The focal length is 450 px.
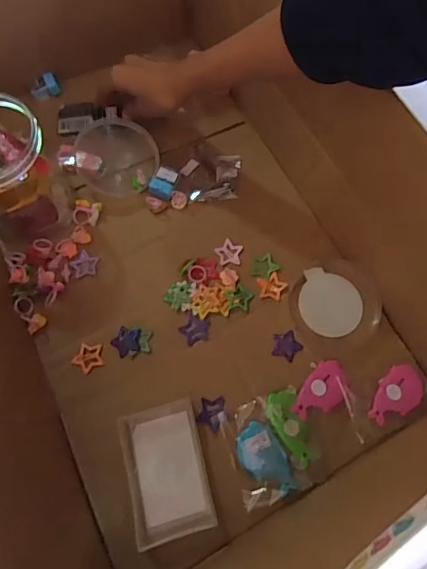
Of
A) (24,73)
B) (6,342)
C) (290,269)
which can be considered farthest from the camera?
(24,73)

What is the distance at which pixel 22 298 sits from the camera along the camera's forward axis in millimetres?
461

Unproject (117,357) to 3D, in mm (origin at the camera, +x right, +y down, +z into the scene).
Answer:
(-90, 63, 453)

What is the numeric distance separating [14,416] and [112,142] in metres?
0.292

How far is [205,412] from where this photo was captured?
43.4cm

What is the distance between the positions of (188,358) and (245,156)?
236 mm

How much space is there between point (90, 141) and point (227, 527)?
15.82 inches

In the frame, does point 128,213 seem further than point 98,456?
Yes

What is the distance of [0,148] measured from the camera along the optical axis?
387 millimetres

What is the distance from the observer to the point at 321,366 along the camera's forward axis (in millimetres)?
434

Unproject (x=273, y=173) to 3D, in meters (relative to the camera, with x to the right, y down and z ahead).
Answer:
(0.070, -0.132, 0.502)

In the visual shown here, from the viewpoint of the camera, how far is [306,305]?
1.505 ft

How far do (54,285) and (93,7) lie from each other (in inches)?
12.81

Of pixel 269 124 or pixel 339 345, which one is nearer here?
pixel 339 345

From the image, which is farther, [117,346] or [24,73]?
[24,73]

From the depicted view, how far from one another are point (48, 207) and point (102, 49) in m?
0.234

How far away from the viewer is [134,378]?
0.446 metres

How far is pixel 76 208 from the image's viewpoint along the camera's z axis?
487 mm

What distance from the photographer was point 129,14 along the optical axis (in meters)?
0.515

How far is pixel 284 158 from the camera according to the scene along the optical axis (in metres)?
0.497

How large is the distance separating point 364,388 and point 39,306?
321 millimetres

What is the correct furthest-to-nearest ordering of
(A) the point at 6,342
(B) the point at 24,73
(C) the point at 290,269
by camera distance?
(B) the point at 24,73
(C) the point at 290,269
(A) the point at 6,342

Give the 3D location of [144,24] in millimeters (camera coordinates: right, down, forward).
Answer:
(-87, -332, 533)
